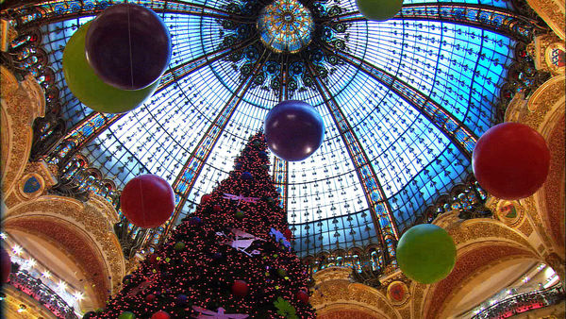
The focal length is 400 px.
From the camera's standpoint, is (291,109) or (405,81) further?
(405,81)

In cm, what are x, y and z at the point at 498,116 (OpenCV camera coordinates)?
(712, -142, 1328)

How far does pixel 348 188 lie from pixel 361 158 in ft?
4.90

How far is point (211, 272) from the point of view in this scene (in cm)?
898

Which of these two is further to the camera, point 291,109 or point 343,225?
point 343,225

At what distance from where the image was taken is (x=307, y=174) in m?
18.9

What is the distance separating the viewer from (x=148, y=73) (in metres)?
5.76

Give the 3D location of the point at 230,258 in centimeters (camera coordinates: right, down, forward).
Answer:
(-122, 231, 941)

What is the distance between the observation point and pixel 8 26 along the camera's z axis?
35.8 ft

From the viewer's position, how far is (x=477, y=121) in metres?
14.6

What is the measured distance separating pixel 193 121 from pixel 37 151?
255 inches

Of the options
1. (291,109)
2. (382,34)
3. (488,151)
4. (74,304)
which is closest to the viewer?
(488,151)

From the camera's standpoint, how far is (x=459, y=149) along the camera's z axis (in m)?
15.0

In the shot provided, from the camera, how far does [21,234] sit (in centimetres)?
1327

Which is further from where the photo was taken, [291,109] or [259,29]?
[259,29]

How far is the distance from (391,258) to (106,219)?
10.6 meters

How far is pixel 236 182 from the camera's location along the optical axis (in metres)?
12.6

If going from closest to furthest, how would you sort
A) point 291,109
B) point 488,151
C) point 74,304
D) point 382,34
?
point 488,151
point 291,109
point 74,304
point 382,34

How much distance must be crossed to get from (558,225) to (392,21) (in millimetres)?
9066

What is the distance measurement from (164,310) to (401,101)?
1274 cm

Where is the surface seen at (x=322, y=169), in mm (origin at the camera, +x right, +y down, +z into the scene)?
(1819, 460, 18688)

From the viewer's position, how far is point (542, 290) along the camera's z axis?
11.8m

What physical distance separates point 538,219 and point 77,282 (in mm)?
15058
